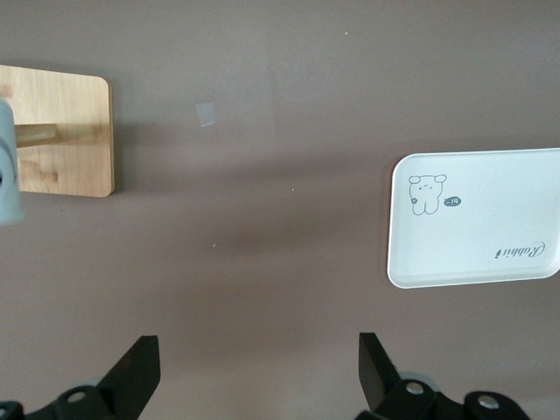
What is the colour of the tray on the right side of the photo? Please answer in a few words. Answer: White or very pale
Give me the range from the camera to the tray at <477, 220>. Give it in cm. Format: JSON Answer: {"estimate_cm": 53.7}
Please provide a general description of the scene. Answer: A plain, greyish-brown surface holds a pale rectangular tray on the right, decorated with a simple animal drawing and some lettering. On the left is a square wooden base with a wooden rod, next to a partly visible pale blue object. Two black gripper fingers extend into view along the bottom edge.
How far is the spot at <29, 31> from the tray at <477, 220>? Give it in cm. Format: JSON Answer: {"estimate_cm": 67.9}
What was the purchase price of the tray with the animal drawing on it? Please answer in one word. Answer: Unknown
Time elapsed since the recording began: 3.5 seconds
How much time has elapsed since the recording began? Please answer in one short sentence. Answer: The elapsed time is 3.5 seconds.
